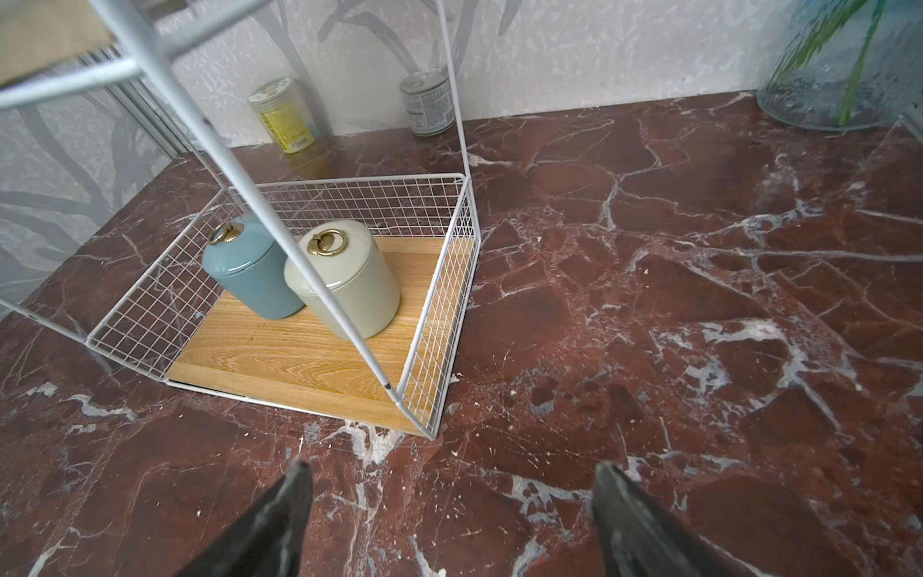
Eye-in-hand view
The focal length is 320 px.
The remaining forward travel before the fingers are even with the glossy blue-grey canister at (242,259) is 20.5 centimetres.
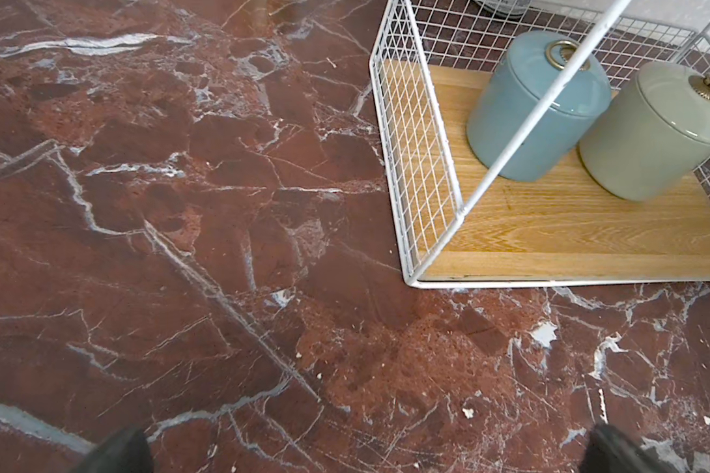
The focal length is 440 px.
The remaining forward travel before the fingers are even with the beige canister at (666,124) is 22.3 centimetres.
